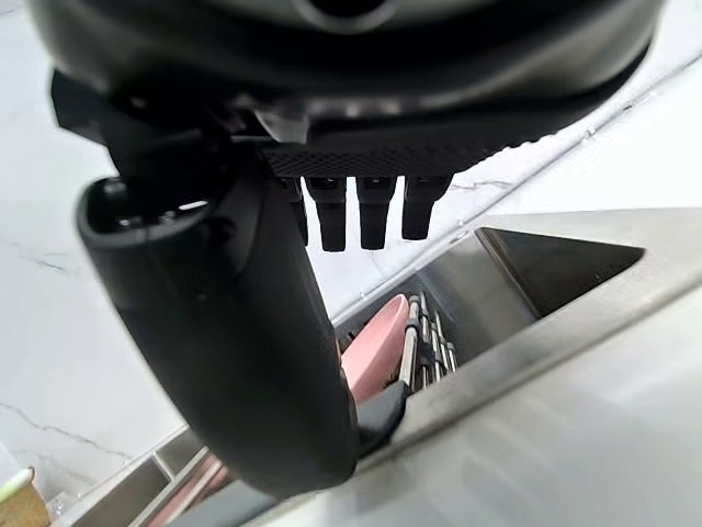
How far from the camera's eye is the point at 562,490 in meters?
0.066

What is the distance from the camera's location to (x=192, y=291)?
53 mm

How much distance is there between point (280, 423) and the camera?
0.227ft

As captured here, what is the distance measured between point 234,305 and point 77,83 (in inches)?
1.55

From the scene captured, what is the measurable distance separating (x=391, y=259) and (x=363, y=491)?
48.2cm

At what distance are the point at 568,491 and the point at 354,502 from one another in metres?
0.060

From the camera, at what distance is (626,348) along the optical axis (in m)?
0.085

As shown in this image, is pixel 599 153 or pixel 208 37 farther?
pixel 599 153

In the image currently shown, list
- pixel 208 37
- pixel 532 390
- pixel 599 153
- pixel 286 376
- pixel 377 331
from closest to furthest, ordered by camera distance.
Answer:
pixel 208 37 → pixel 286 376 → pixel 532 390 → pixel 377 331 → pixel 599 153

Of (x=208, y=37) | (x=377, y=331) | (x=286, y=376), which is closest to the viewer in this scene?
(x=208, y=37)

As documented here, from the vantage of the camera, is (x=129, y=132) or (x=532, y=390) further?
(x=532, y=390)

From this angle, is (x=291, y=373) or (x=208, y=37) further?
(x=291, y=373)

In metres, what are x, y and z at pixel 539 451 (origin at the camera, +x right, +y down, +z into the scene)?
(0.043, 0.043, 0.077)

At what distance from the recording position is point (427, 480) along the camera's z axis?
0.089m

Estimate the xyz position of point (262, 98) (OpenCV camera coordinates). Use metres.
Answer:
(-0.014, -0.025, 0.048)

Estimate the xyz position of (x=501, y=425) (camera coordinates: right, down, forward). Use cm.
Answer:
(4.0, 4.3, 9.0)

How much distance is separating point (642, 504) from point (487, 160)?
0.531 meters

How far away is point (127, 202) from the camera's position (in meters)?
0.053

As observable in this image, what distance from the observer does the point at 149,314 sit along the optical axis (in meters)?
0.054

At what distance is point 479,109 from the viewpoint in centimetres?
5.2

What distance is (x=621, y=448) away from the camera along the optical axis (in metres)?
0.066

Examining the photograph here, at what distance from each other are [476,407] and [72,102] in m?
0.117

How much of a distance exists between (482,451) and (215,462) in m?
0.287
